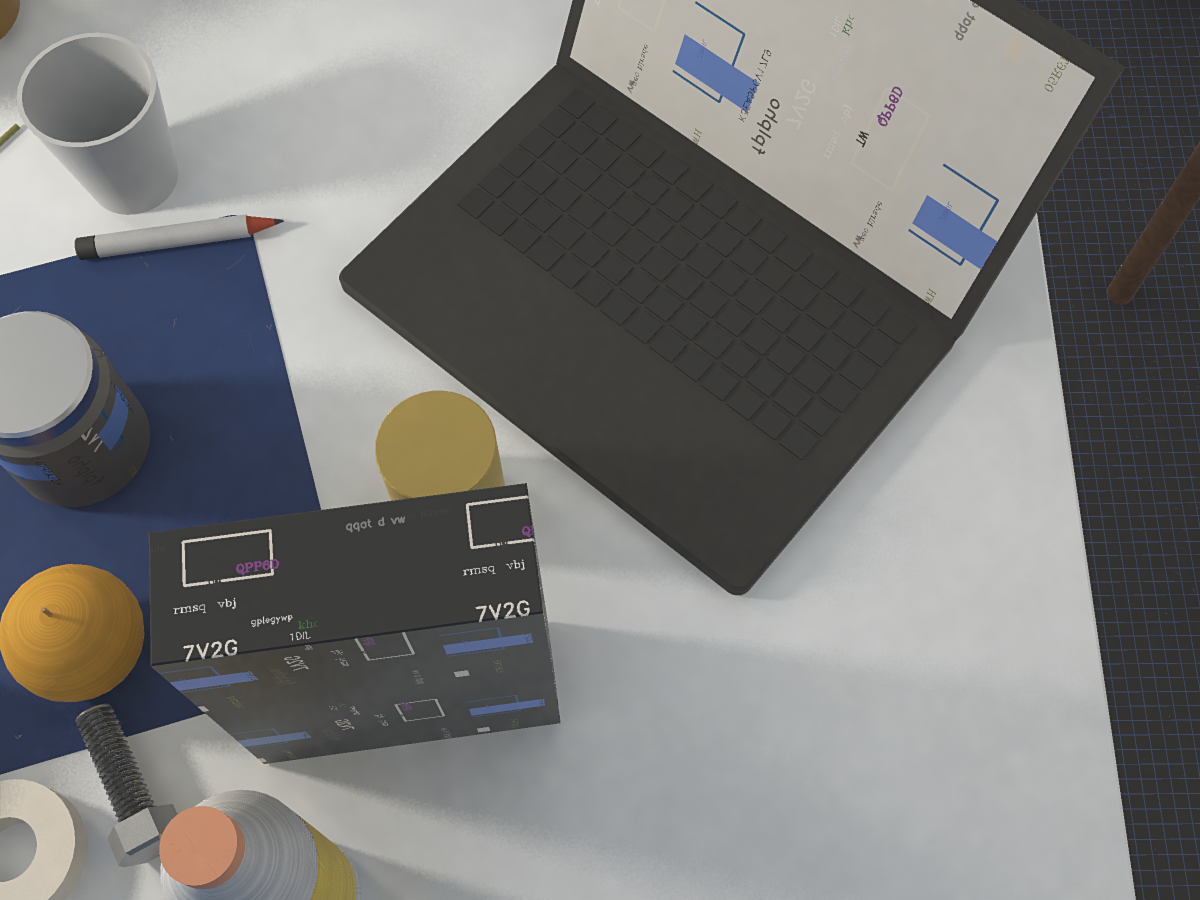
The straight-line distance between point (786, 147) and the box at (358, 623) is 419 millimeters.
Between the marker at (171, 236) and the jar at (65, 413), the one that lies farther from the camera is the marker.
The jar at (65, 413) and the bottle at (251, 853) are 273 millimeters apart.
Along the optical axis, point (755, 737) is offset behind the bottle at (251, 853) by 187 millimeters.
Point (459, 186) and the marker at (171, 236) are 176 millimeters apart.
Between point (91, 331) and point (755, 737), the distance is 457 millimeters.
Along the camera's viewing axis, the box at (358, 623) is 586 millimeters out.
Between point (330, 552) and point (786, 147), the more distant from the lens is point (786, 147).
